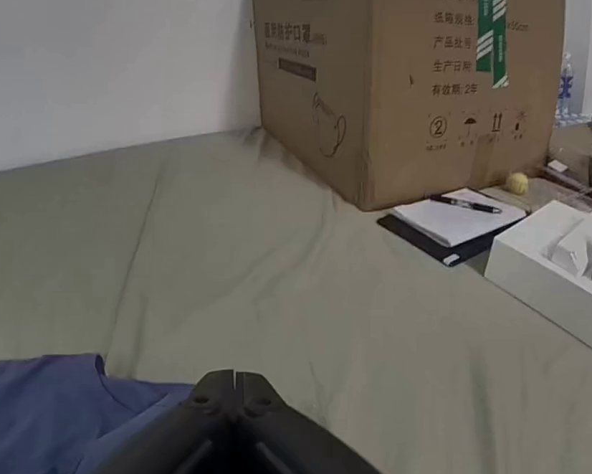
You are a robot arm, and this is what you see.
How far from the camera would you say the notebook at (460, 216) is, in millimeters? About 673mm from the camera.
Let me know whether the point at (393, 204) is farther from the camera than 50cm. yep
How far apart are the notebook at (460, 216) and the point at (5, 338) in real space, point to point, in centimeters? Roughly 71.0cm in a straight line.
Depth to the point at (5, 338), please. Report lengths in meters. It's about 0.410m away.
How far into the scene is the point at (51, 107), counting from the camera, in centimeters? Looks like 93.0cm.
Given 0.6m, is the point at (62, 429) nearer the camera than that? yep
